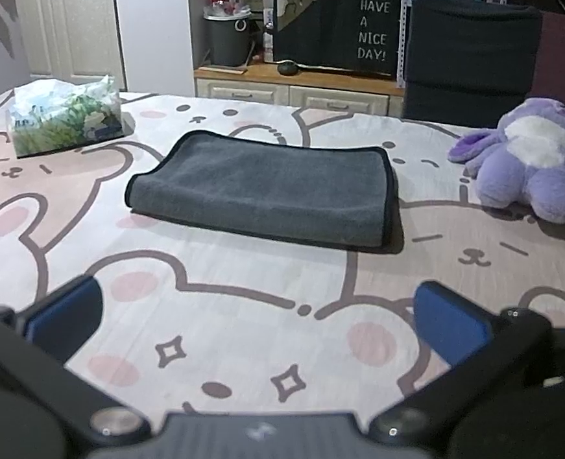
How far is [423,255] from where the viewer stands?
1.638ft

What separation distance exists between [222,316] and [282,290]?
0.207ft

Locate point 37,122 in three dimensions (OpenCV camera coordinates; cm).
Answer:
(-36.2, -15.1, 63.6)

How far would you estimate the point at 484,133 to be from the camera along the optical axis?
65.5 cm

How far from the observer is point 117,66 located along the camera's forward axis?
8.276 feet

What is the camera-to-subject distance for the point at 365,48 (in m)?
2.19

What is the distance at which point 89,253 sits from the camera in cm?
49.4

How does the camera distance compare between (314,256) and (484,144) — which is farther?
(484,144)

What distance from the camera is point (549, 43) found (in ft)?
5.37

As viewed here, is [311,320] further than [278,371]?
Yes

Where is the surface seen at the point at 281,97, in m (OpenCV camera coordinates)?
(-0.001, -0.657, 2.352)

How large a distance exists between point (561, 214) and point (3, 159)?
777 millimetres

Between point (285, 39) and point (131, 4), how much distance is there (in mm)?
839

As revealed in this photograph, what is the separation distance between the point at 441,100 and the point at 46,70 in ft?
8.01

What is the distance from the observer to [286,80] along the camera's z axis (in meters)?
2.31

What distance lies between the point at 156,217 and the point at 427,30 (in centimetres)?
99.5

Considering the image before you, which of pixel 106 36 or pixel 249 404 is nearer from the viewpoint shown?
pixel 249 404

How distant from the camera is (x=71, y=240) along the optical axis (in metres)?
0.51

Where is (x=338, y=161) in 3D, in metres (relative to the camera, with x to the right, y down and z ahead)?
(0.074, -0.090, 0.631)

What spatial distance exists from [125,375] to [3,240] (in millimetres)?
261

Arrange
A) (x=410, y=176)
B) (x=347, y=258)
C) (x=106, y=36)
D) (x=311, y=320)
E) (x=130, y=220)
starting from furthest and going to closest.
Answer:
1. (x=106, y=36)
2. (x=410, y=176)
3. (x=130, y=220)
4. (x=347, y=258)
5. (x=311, y=320)

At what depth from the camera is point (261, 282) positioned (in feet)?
1.54

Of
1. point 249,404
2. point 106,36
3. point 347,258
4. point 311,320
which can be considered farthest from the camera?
point 106,36
